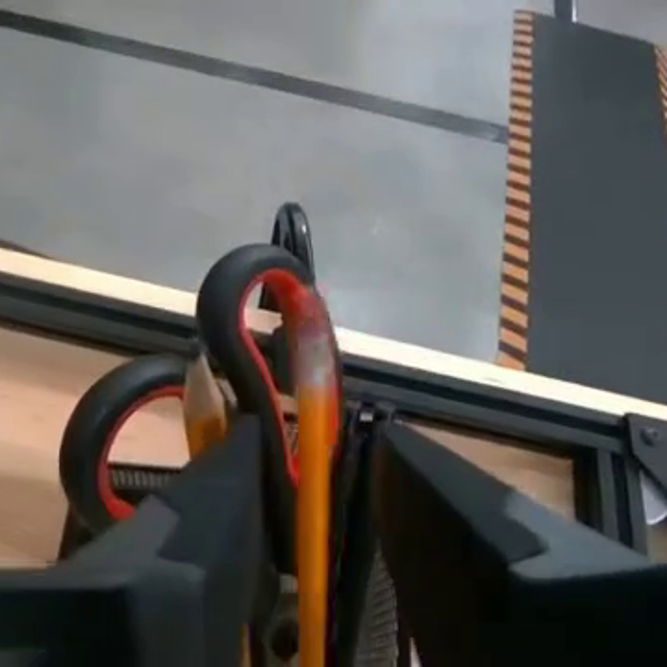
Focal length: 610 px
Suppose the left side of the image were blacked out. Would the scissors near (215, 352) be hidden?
yes
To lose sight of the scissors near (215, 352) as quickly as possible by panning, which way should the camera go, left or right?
right
